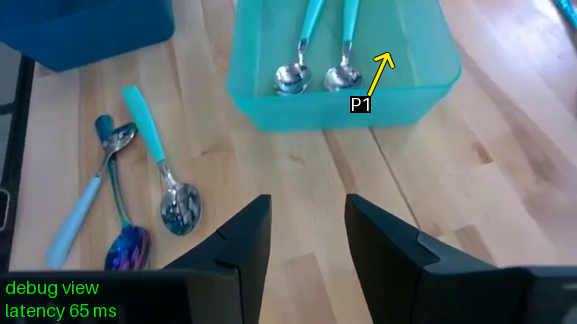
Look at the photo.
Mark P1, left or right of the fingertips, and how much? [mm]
Approximately 98 millimetres to the right.

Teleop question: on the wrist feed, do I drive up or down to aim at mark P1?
Go up.

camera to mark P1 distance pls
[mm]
Its depth is about 317 millimetres.

